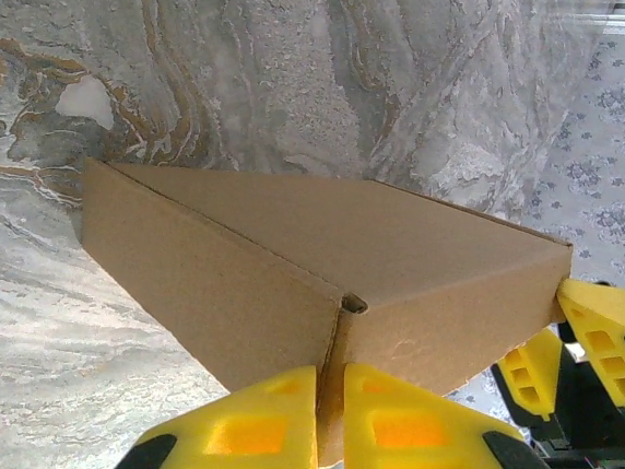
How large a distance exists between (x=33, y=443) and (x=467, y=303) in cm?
20.8

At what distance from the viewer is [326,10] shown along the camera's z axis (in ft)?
0.755

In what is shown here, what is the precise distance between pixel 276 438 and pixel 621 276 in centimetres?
70.3

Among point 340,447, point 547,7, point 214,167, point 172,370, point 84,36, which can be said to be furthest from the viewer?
point 547,7

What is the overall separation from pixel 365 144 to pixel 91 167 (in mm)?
182

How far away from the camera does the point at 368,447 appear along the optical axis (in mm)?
59

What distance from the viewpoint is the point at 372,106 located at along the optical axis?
0.939ft

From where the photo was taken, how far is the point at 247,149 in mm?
228

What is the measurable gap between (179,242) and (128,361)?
0.127m

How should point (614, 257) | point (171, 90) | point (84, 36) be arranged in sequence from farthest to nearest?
point (614, 257), point (171, 90), point (84, 36)

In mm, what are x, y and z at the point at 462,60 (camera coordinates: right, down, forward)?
(123, -142, 344)

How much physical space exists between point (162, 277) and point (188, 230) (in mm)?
25

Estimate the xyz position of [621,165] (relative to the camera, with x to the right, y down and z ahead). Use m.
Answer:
(0.460, -0.102, 0.623)

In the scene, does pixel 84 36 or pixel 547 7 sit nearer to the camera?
pixel 84 36

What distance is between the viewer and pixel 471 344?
0.467 ft

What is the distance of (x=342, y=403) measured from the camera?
0.093 m

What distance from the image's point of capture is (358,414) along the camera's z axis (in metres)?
0.068

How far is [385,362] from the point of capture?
102 mm

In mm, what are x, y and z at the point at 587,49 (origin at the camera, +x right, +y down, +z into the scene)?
(360, -242, 547)

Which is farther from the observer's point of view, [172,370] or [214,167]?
[172,370]

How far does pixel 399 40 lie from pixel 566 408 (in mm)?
248

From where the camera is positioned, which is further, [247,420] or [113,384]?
[113,384]

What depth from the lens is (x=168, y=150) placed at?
197mm
